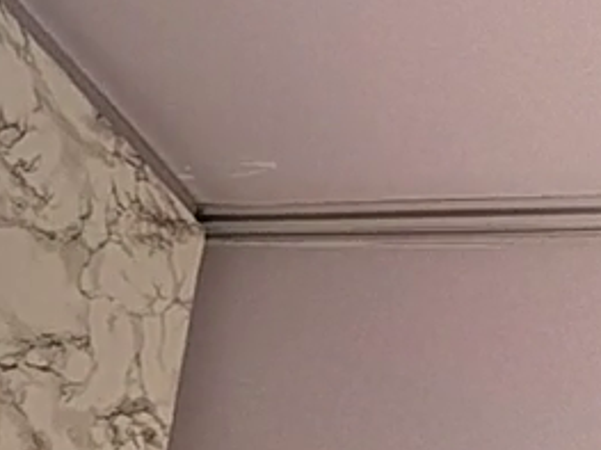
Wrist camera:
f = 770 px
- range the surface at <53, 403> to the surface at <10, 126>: 20.5 cm
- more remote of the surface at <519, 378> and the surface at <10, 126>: the surface at <519, 378>
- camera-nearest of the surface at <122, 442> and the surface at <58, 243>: the surface at <58, 243>
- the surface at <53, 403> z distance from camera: 53.8 cm
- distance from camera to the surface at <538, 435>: 67.6 cm
